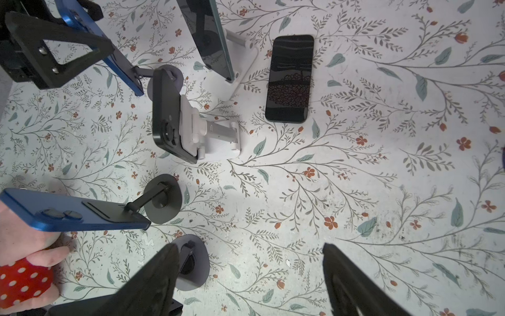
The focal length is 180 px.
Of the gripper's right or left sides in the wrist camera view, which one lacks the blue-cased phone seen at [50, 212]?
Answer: right
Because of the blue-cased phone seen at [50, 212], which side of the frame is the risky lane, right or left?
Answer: left
